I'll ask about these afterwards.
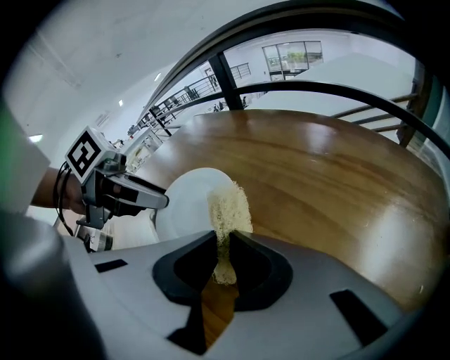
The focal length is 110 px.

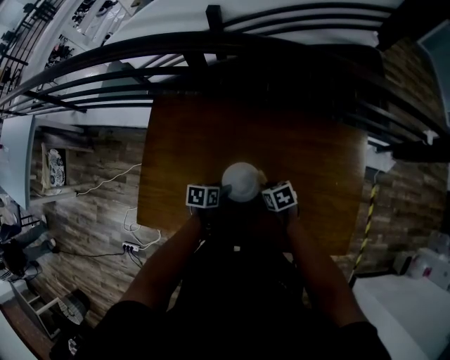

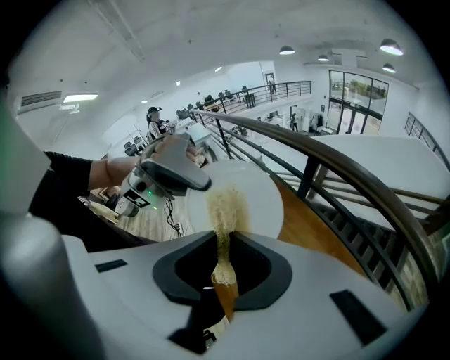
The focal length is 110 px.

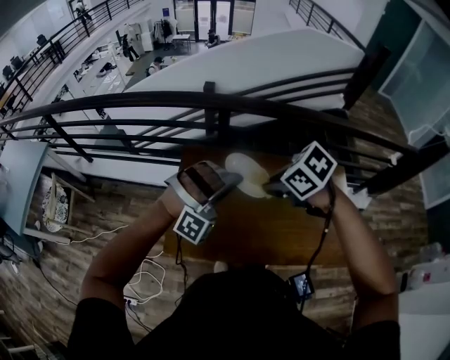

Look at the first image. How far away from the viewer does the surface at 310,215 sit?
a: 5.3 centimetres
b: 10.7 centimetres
b
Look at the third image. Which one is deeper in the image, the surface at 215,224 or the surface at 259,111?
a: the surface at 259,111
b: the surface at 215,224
a
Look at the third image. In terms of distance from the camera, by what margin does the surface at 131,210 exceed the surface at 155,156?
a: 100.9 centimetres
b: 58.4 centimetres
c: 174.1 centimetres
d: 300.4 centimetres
c
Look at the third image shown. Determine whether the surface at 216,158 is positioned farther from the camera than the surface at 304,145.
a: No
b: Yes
b
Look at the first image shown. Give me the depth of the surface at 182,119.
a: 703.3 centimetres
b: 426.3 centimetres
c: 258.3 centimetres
b
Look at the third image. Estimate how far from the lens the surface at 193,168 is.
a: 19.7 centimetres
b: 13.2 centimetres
b
